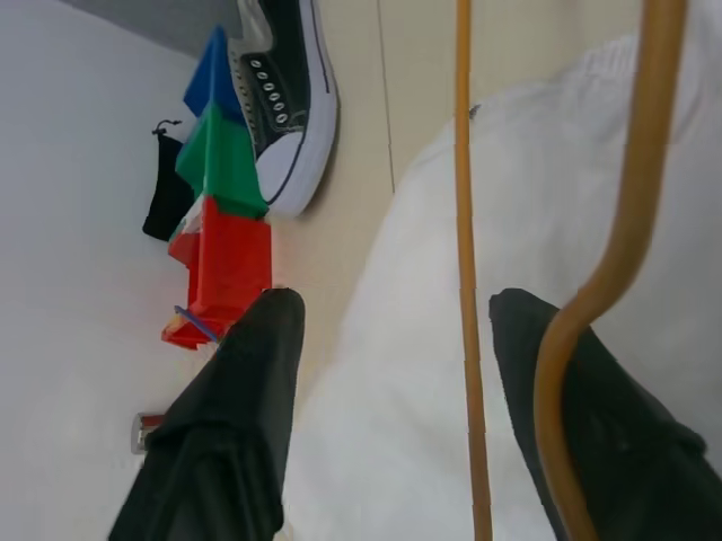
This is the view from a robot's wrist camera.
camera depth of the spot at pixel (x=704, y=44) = 6.2 inches.
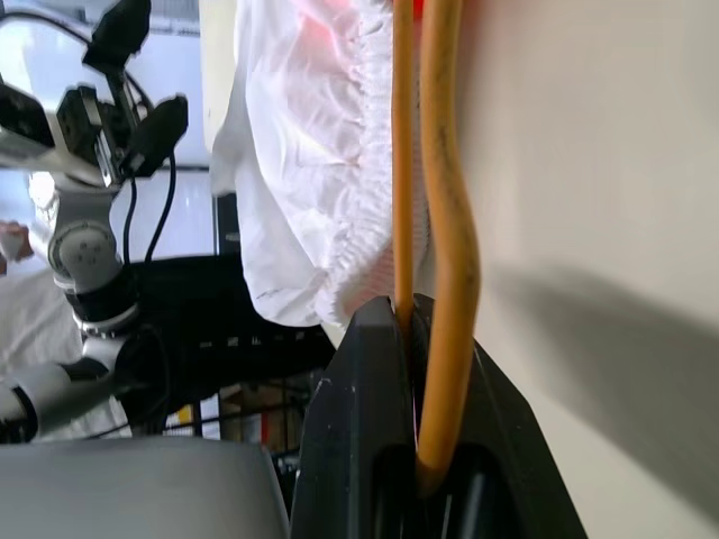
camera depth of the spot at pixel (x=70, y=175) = 12.7 inches.
